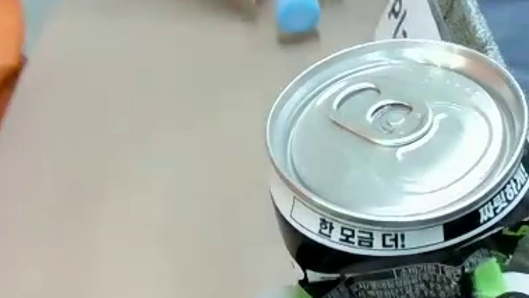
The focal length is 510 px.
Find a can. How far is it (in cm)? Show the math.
Position in the image: (402, 154)
Edges: (273, 169), (527, 138)
Size in the image = √((527 − 273)² + (169 − 138)²) = 256 px
Real size ≈ 5.4 cm
Distance = focal length × real size ÷ size in the image = 510 × 5.4 ÷ 256 = 10.8 cm
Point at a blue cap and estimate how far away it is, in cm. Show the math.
Position in the image: (297, 7)
Edges: (275, 9), (320, 9)
Size in the image = 320 − 275 = 45 px
Real size ≈ 3.2 cm
Distance = focal length × real size ÷ size in the image = 510 × 3.2 ÷ 45 = 36.3 cm
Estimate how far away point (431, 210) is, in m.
0.095
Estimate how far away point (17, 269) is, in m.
0.274
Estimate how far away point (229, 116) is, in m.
0.335
